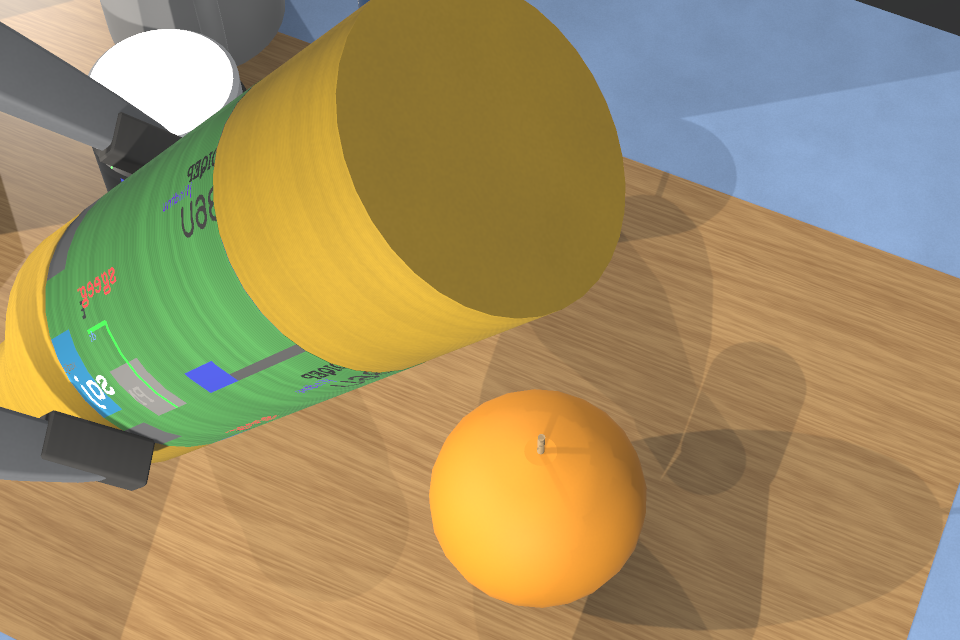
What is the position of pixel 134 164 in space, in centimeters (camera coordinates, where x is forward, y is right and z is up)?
(33.7, -7.7, 3.5)

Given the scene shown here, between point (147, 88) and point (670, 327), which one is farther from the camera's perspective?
point (670, 327)

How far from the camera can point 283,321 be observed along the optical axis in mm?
259

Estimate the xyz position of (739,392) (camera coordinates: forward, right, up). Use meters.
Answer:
(0.614, 0.106, -0.030)

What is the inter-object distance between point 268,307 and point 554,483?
0.268 meters

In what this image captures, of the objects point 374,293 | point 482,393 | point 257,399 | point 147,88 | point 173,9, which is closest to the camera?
point 374,293

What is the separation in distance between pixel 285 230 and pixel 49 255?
0.328 feet

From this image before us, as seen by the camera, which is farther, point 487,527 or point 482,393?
point 482,393

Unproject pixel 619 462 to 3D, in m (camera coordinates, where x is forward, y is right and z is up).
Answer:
(0.526, 0.049, -0.050)

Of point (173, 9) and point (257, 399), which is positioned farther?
point (173, 9)

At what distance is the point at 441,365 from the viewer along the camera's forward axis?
62.1 centimetres

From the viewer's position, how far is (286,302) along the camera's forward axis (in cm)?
25.5

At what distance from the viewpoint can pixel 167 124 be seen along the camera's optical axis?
1.808 ft

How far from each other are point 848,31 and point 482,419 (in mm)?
308

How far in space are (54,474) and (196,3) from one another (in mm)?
360

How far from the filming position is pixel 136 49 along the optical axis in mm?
571

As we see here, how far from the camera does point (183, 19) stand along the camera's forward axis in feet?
2.208

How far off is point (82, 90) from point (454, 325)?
0.431ft

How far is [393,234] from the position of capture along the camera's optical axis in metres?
0.231

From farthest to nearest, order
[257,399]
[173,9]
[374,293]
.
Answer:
[173,9] > [257,399] > [374,293]

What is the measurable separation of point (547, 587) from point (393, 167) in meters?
0.312

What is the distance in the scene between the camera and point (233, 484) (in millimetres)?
592

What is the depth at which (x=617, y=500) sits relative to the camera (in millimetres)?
520
